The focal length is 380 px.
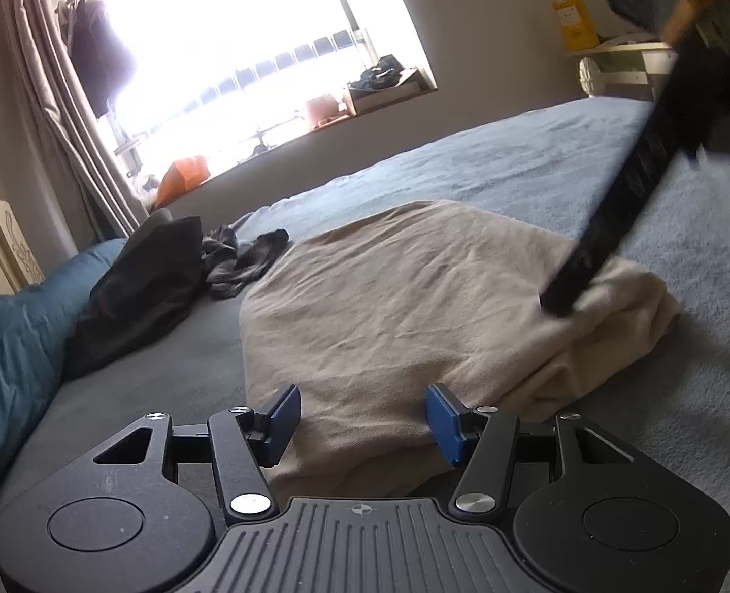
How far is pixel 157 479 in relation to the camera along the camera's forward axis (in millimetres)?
64

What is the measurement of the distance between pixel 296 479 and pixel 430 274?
15.7 cm

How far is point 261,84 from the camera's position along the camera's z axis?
1.954 m

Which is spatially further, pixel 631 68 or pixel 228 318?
pixel 631 68

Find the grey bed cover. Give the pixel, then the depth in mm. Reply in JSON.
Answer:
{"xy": [539, 173], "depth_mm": 445}

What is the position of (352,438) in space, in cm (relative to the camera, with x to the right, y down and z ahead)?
(-0.5, 5.4, 14.0)

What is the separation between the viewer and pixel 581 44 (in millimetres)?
1246

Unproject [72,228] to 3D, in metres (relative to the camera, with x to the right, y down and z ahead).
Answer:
(-1.201, -0.288, 1.216)

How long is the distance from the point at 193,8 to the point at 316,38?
0.800m

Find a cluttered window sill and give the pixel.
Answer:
(362, 97)

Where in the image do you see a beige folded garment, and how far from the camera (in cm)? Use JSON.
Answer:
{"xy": [412, 295], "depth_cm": 23.1}

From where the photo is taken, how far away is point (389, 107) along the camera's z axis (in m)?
1.486

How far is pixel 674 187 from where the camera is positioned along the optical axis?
285 mm

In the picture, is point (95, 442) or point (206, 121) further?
point (206, 121)

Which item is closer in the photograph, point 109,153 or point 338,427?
point 338,427

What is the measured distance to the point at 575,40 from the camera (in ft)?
4.102

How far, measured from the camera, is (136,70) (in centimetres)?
149.4

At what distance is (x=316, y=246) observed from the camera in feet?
1.063

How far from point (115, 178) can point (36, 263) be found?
495 millimetres

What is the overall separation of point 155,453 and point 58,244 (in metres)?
1.624
